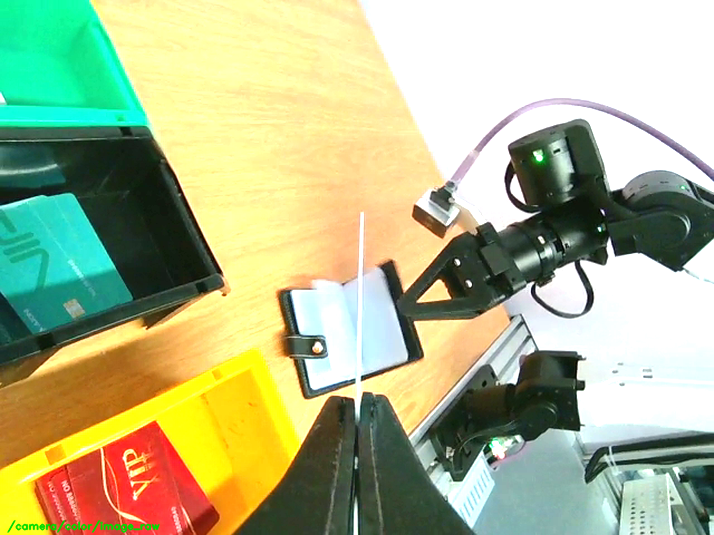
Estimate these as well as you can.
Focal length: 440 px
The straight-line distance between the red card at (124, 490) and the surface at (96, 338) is 9.9 cm.
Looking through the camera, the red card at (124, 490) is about 25.9 cm away.
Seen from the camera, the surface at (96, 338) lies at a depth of 29.2 cm.
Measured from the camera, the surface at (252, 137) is 47.7 cm away.
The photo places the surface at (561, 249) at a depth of 38.8 cm.
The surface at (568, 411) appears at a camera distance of 46.5 cm.
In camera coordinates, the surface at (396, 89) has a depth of 80.6 cm.
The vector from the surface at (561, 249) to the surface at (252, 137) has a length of 33.4 cm.
